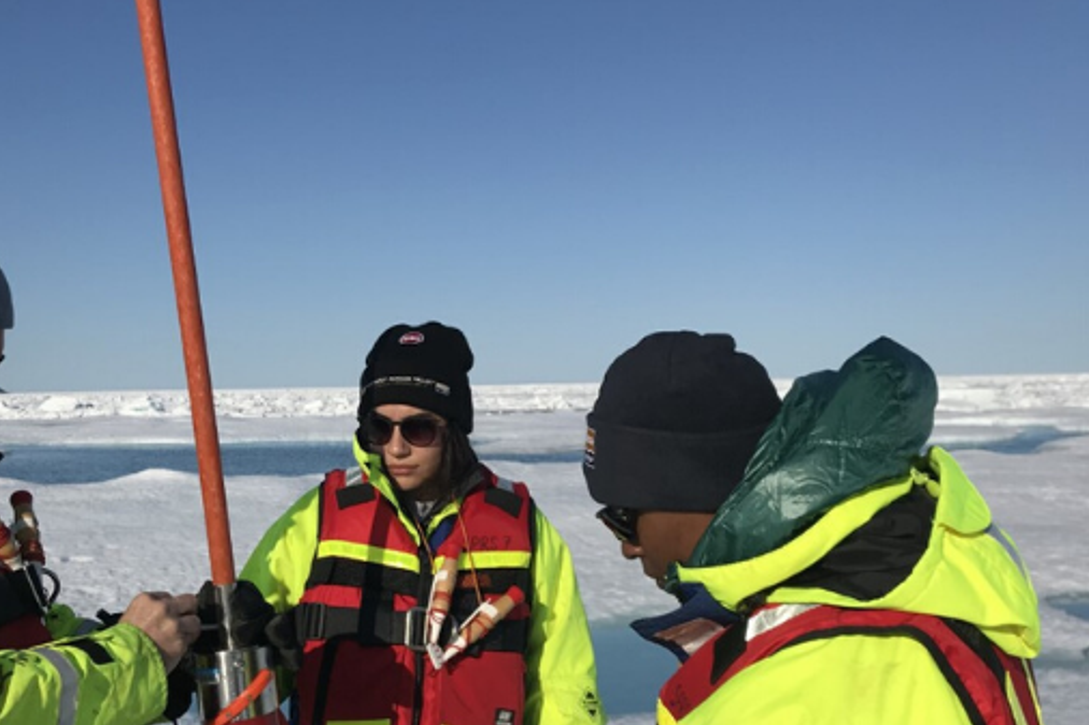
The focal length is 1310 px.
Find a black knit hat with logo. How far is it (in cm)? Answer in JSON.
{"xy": [676, 424], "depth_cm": 160.9}
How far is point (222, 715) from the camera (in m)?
1.619
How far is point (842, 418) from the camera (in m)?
1.277
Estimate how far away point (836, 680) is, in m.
1.177
